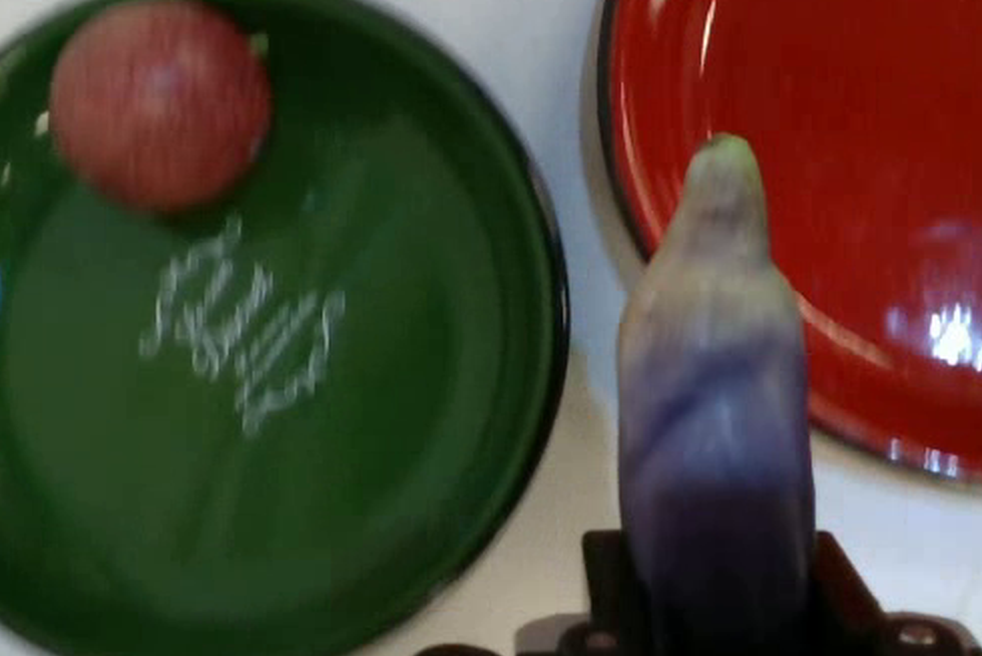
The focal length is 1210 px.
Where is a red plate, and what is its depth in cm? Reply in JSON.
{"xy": [920, 67], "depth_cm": 36.7}
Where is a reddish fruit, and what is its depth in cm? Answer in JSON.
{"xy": [159, 87], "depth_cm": 34.0}
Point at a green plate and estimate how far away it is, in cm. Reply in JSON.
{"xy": [203, 442], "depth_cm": 38.4}
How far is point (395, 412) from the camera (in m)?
0.377
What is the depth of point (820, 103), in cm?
37.1
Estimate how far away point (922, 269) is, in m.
0.358
